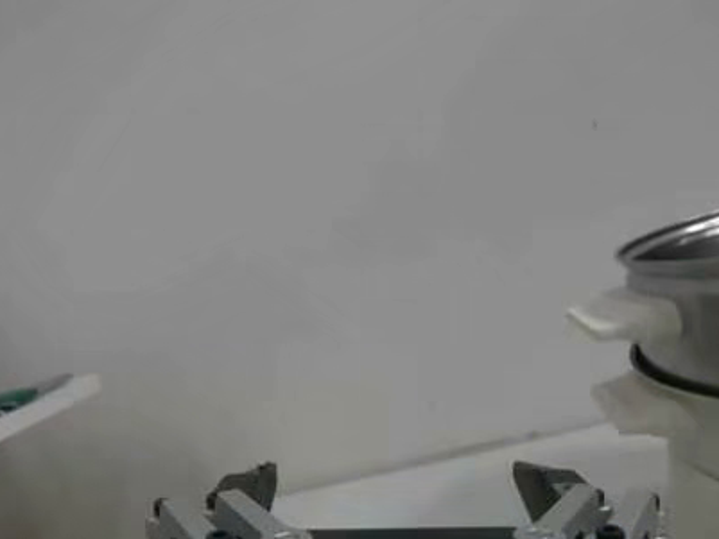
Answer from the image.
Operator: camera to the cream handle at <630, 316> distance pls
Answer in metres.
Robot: About 0.329 m
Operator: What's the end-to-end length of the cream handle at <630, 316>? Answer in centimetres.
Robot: About 6.6 cm
